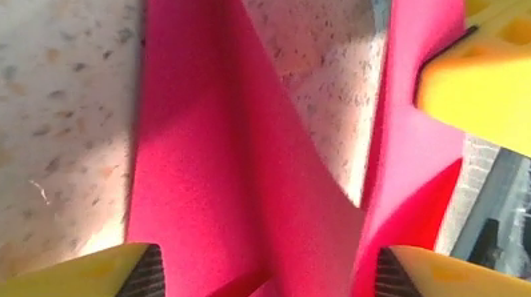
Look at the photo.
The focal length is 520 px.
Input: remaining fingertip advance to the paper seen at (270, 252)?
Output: About 1.6 in
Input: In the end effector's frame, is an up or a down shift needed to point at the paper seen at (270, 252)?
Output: Down
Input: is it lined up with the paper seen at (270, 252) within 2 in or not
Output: Yes
